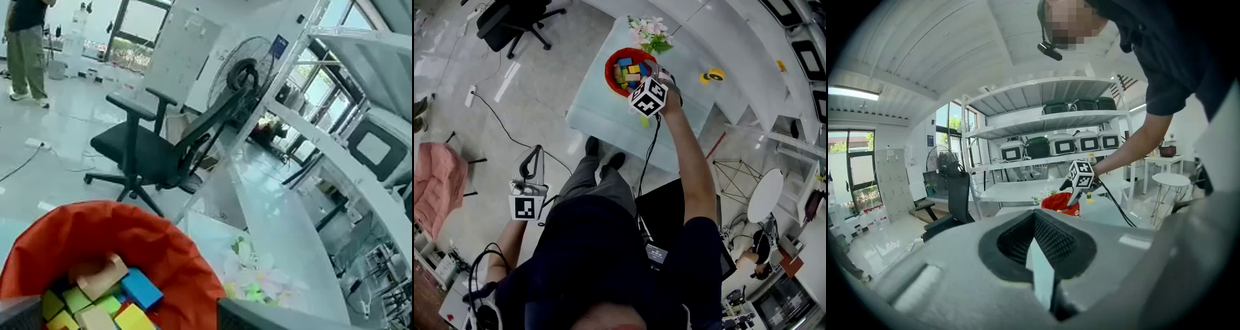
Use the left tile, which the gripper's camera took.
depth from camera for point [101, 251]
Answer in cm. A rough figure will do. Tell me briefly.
Along the camera's viewing axis, point [101, 251] is 16 cm out.

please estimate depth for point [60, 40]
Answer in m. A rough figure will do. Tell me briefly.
Point [60, 40] is at a depth of 2.86 m.

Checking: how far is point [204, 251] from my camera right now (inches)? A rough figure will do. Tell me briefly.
In camera coordinates, point [204, 251] has a depth of 43 in.

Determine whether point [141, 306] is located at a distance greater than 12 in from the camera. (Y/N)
N

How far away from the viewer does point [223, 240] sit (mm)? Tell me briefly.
Point [223, 240] sits 1258 mm from the camera.

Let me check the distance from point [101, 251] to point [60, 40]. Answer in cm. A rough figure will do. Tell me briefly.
Measured in 3D, the distance from point [101, 251] to point [60, 40] is 469 cm.

